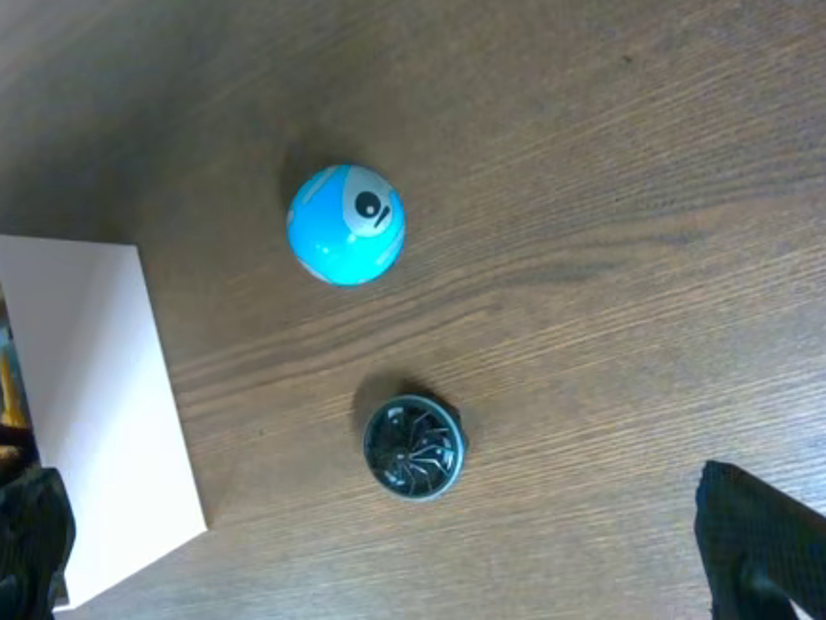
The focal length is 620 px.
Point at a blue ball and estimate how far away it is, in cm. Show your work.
Location: (345, 222)
Opposite edges: (345, 165), (345, 285)
Span in pixels = 285 - 165 = 120 px
Physical span ~ 5.8 cm
Distance from the camera = focal length * physical span / span in pixels = 620 * 5.8 / 120 = 30.0 cm
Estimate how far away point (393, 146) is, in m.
0.34
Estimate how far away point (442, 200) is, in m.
0.33
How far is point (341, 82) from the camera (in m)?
0.35
